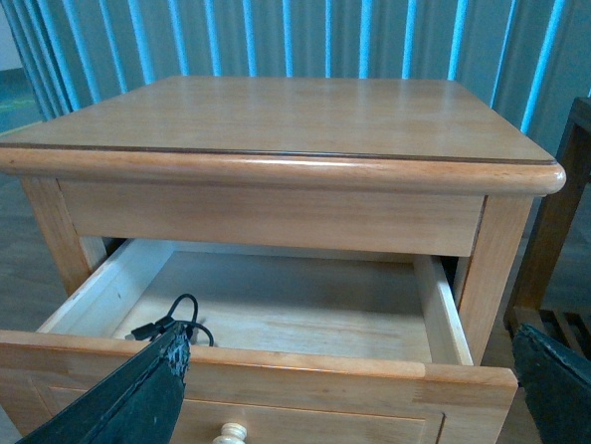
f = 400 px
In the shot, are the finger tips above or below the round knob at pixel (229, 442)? In the shot, the finger tips are above the round knob at pixel (229, 442).
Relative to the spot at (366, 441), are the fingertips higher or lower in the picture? The fingertips are higher in the picture.
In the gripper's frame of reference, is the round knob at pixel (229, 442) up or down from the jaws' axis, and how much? Shift 18.3cm down.
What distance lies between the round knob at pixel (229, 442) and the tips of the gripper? Estimated at 21.4cm.
